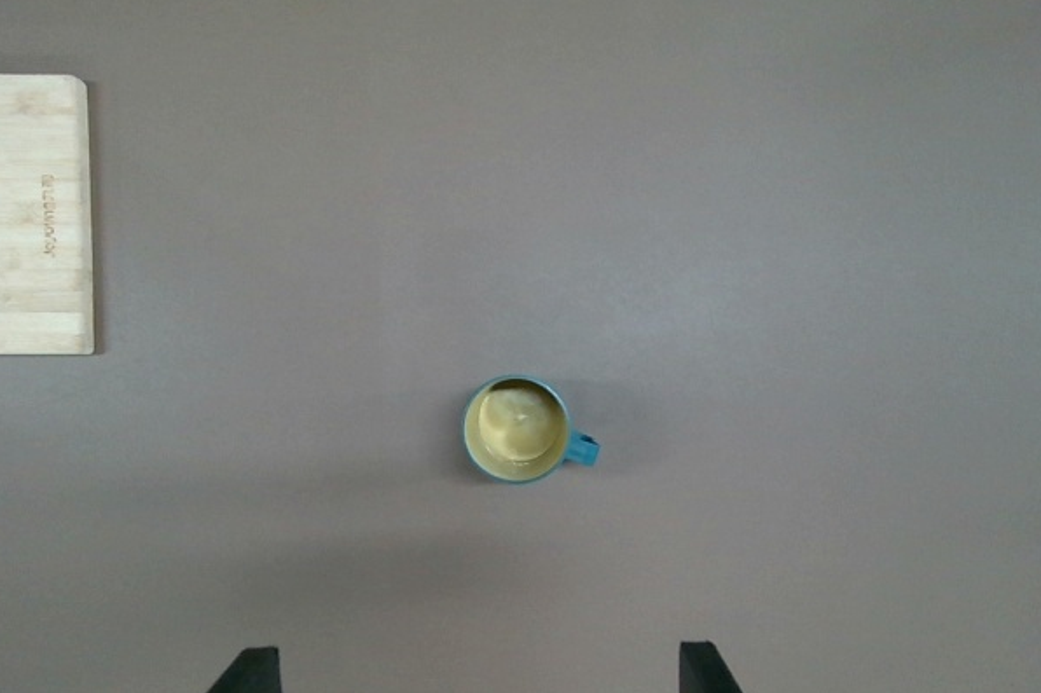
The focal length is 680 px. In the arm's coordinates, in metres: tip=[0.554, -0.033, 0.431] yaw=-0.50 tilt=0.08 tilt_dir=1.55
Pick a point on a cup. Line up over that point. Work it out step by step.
Cup: at (519, 437)
Going straight down, the gripper lands at: (529, 458)
Gap right in the picture ≈ -0.009 m
Gap up in the picture ≈ 0.018 m
Picture right, in the arm's axes = (cos(yaw), sin(yaw)) = (cos(-0.50), sin(-0.50)) = (0.878, -0.479)
Picture up, in the arm's axes = (-sin(yaw), cos(yaw)) = (0.479, 0.878)
Move = gap right × picture right + gap up × picture up = -0.009 × (0.878, -0.479) + 0.018 × (0.479, 0.878) = (0.001, 0.020) m
New position = tip + move = (0.554, -0.033) + (0.001, 0.020) = (0.555, -0.013) m
Length of the move = √(0.001² + 0.020²) = 0.02002 m
Lined up before moving (within 0.02 m)? 0.02002 ≥ 0.02, so no
